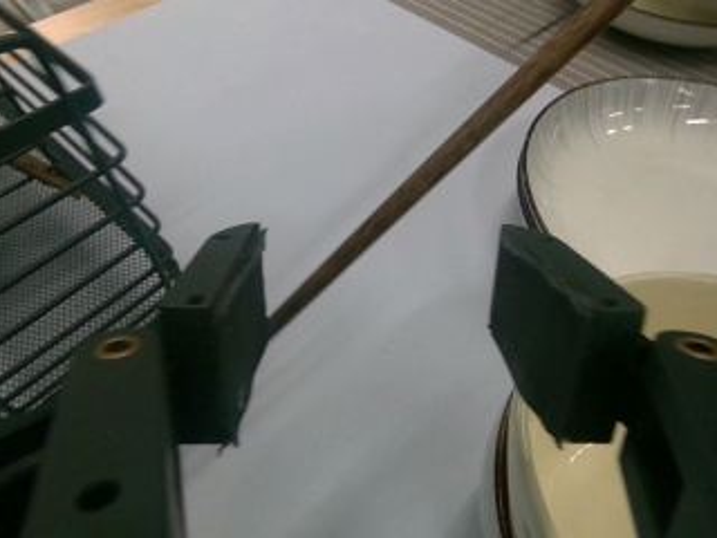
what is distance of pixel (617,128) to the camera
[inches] 11.0 in
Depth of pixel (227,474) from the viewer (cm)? 18.9 cm
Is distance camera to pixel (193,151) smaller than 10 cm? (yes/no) no
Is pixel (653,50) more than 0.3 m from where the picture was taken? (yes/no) yes
